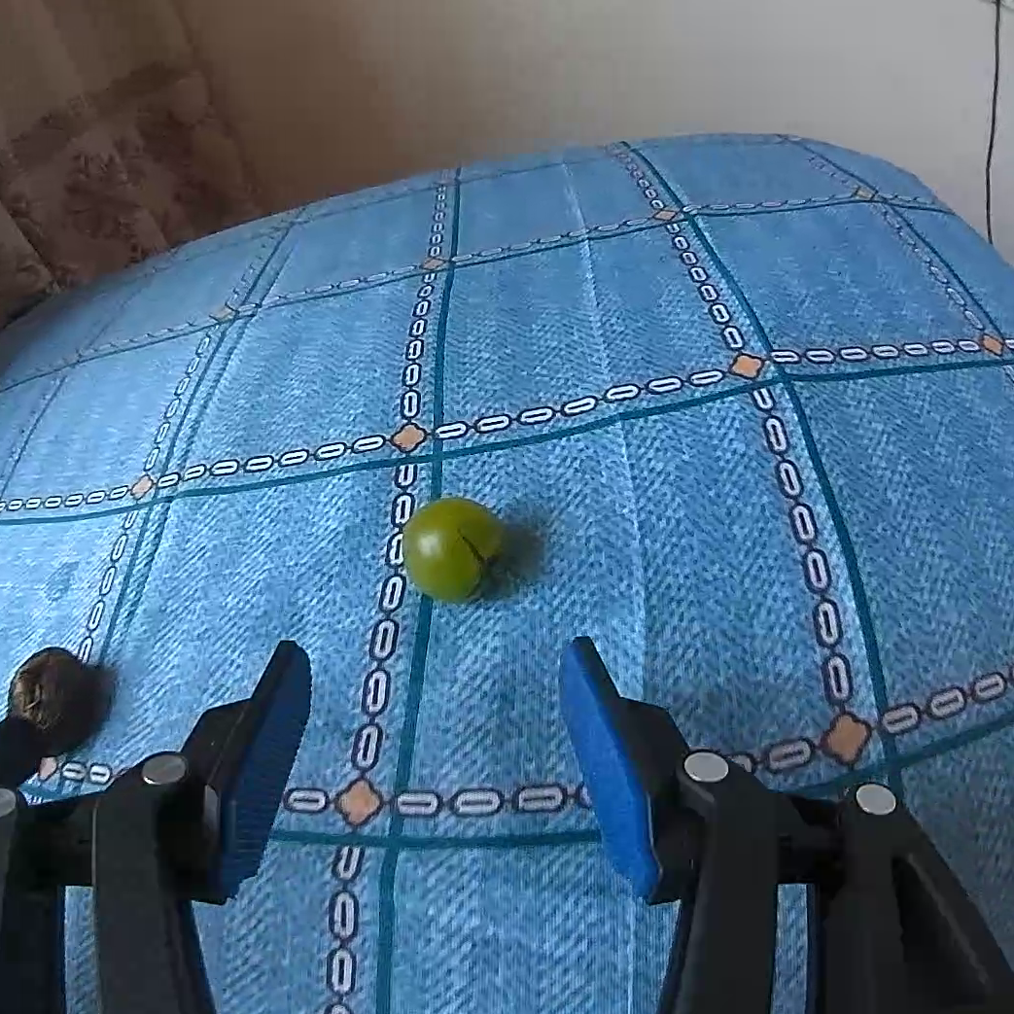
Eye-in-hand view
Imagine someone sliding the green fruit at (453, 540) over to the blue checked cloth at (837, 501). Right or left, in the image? right
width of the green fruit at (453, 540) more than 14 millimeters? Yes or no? yes
